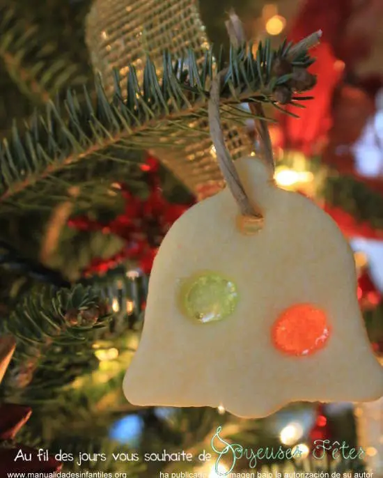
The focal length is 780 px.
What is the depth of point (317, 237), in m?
0.224
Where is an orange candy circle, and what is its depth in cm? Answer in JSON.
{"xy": [301, 330], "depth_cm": 22.1}
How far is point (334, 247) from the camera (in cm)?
22.5
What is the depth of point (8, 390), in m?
0.272
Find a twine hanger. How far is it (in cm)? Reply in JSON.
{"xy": [254, 109], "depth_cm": 23.3}
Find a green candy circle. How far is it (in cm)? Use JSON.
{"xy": [207, 297], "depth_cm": 22.3}
